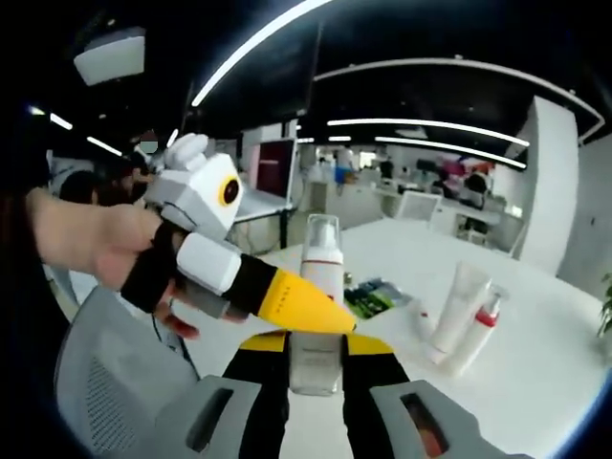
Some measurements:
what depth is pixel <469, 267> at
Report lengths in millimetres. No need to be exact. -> 221
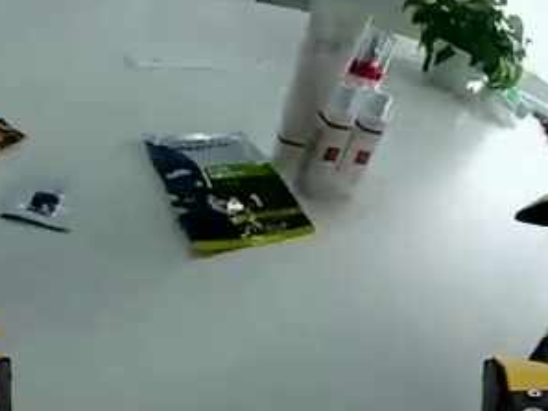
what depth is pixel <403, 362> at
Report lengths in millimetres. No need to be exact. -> 261
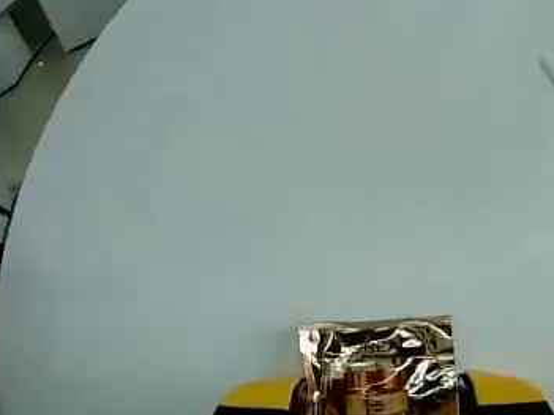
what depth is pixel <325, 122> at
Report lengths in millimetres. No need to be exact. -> 185
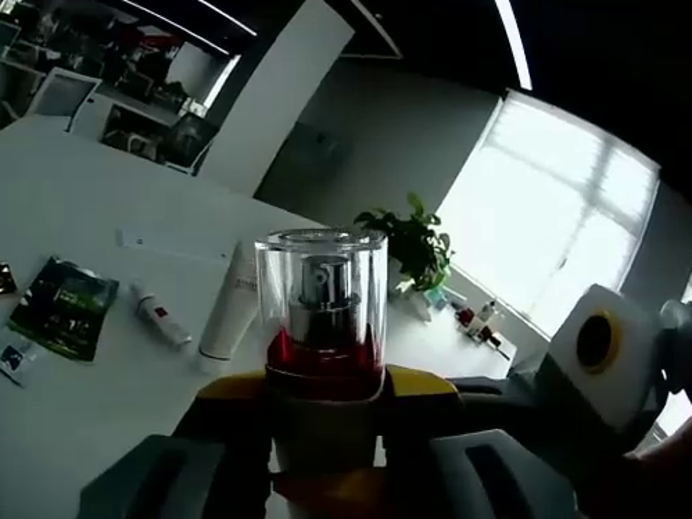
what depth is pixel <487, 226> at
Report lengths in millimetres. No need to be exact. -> 2300
